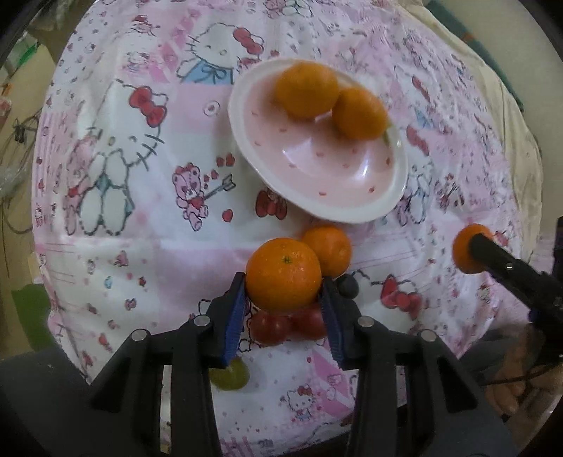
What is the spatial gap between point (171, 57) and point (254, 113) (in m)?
0.12

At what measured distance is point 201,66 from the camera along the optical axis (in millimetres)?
166

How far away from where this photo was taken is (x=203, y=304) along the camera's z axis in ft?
0.47

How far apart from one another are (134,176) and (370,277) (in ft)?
0.72

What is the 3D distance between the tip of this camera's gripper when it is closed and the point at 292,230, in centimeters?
5.9

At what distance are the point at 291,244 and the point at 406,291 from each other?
16.0 centimetres

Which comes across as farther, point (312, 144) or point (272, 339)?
point (312, 144)

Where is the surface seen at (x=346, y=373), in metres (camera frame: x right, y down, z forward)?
(0.058, 0.134, 0.156)

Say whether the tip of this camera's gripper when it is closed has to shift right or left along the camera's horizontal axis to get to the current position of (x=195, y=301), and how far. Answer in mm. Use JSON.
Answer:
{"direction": "left", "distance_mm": 63}

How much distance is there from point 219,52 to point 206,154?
0.14 meters

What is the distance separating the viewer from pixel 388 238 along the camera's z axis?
20.9 centimetres

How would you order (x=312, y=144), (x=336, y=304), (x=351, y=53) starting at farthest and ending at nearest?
(x=351, y=53)
(x=312, y=144)
(x=336, y=304)

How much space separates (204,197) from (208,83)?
116mm

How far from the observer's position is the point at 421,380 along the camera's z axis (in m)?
0.05

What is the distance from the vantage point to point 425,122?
0.867ft

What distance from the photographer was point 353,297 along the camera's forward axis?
0.585 ft

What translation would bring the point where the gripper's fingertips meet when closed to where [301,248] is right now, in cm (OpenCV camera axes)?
(1.0, -2.3, -1.6)

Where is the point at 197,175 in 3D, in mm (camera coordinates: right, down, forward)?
(-67, -40, 158)

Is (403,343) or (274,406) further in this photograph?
(274,406)

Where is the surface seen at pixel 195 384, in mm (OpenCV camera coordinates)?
(-25, 45, 45)

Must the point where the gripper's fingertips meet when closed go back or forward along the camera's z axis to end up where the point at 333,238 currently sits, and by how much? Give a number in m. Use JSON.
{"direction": "forward", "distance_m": 0.031}

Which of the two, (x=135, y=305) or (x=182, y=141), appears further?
(x=182, y=141)

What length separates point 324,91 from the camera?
0.17m

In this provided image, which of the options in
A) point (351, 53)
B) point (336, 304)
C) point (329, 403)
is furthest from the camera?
point (351, 53)

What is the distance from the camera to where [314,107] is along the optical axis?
7.00 inches

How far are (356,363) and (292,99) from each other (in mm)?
198

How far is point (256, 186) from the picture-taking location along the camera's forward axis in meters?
0.17
